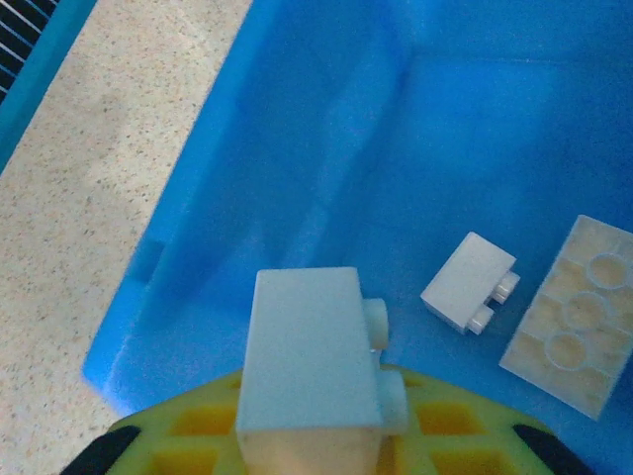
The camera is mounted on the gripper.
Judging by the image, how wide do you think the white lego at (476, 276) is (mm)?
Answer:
20 mm
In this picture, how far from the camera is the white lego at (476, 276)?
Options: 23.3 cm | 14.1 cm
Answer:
14.1 cm
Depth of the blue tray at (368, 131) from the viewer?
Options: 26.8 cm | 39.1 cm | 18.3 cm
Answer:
18.3 cm
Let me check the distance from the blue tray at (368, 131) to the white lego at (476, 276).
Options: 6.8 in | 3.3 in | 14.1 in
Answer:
3.3 in
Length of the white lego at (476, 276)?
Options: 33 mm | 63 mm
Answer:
33 mm
